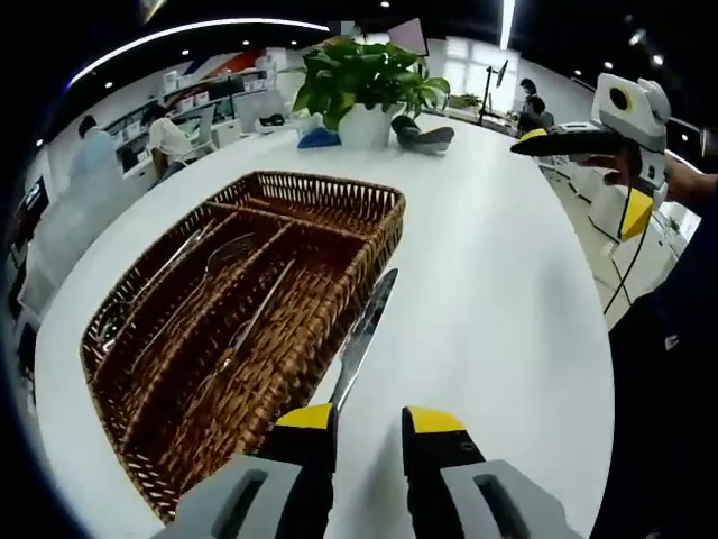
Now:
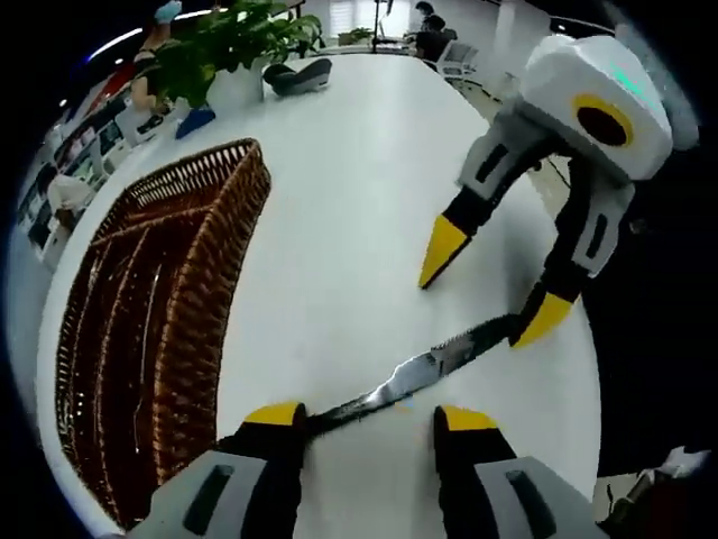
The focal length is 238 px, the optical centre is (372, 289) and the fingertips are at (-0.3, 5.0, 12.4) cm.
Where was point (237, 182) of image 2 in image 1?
[388, 226]
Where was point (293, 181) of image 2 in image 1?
[419, 241]
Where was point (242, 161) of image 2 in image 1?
[393, 209]
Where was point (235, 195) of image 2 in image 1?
[384, 236]
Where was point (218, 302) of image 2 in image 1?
[348, 318]
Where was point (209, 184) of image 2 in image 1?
[343, 210]
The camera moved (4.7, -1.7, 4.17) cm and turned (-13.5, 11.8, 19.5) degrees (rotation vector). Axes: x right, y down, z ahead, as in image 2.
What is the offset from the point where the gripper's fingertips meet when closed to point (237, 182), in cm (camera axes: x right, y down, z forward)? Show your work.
Same point in image 1: (388, 226)
Lens distortion: too large to triangulate
Estimated depth ≈ 14.2 cm
Right of the camera ≈ -10.0 cm
Down from the camera ≈ -8.0 cm
Offset = (right, down, depth) - fingertips = (-10.0, -8.0, 14.2) - (-0.3, 5.0, 12.4) = (-9.7, -13.0, 1.8) cm
Is that point where the fingertips would close? no
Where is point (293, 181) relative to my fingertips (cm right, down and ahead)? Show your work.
Same point in image 1: (419, 241)
Lens distortion: too large to triangulate
Estimated depth ≈ 20.8 cm
Right of the camera ≈ -7.8 cm
Down from the camera ≈ -10.7 cm
Offset = (right, down, depth) - fingertips = (-7.8, -10.7, 20.8) - (-0.3, 5.0, 12.4) = (-7.5, -15.7, 8.4) cm
Is that point where the fingertips would close? no
